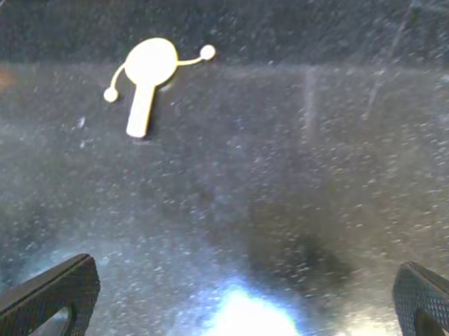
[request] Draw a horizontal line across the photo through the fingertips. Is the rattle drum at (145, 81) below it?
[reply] no
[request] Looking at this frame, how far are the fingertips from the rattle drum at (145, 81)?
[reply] approx 24.3 cm
